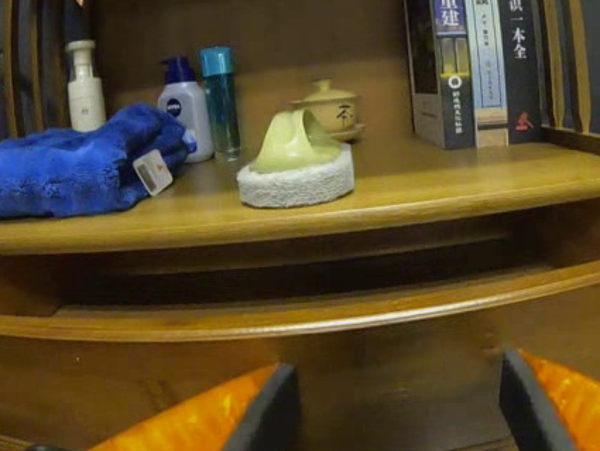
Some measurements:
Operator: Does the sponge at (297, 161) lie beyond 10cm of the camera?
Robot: yes
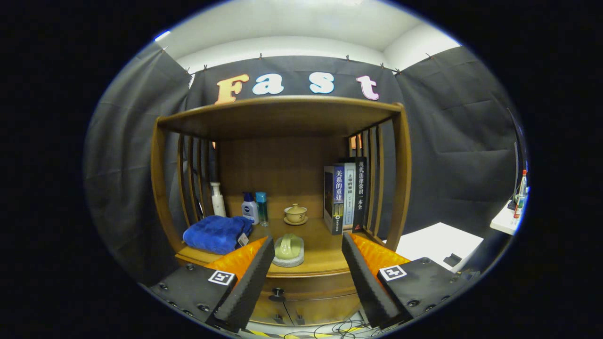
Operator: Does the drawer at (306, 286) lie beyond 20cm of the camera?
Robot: yes
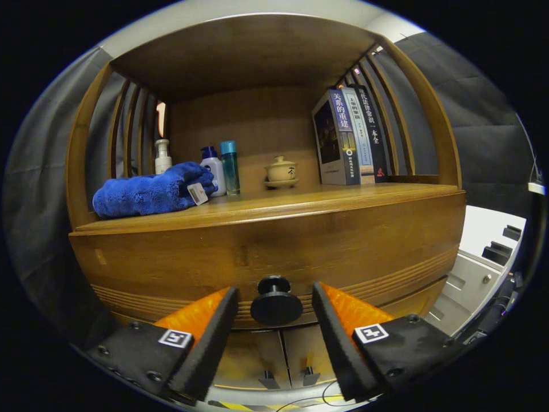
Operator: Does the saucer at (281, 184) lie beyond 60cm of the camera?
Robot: no
